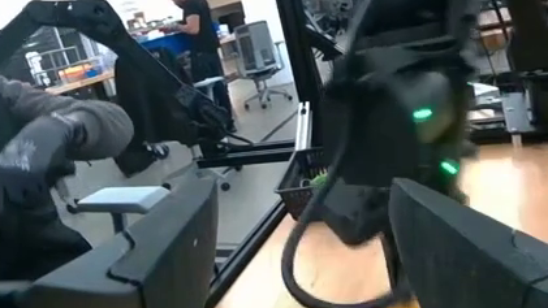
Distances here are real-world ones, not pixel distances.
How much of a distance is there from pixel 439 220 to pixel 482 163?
562 mm

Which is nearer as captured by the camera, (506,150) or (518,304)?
(518,304)

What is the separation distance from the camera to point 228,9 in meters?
4.685

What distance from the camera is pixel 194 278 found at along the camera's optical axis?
0.280ft

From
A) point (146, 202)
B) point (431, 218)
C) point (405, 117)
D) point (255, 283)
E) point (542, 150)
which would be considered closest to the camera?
point (431, 218)

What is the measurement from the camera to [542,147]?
0.586 meters

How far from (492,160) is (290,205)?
0.946ft

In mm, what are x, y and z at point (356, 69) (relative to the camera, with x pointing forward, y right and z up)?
(239, 47, 48)

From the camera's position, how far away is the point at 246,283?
461mm

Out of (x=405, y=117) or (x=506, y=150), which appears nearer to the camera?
(x=405, y=117)

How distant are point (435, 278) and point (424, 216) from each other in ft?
0.040

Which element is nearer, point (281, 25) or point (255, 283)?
point (255, 283)

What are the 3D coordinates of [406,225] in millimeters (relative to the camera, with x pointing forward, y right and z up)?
(98, 30, -16)

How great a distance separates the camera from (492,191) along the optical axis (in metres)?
0.509

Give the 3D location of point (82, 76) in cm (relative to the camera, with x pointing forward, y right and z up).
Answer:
(355.5, -163.2, 66.8)

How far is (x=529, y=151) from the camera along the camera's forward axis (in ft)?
1.910

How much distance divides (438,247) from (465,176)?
0.529 m

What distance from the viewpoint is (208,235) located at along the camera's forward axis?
0.306 feet

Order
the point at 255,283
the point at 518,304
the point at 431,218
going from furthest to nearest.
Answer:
the point at 255,283 → the point at 431,218 → the point at 518,304

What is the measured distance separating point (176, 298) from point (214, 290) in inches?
15.98

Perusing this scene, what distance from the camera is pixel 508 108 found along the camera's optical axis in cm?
69.1

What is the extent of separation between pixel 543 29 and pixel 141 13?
4686 mm

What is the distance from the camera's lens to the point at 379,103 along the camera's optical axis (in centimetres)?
23.2
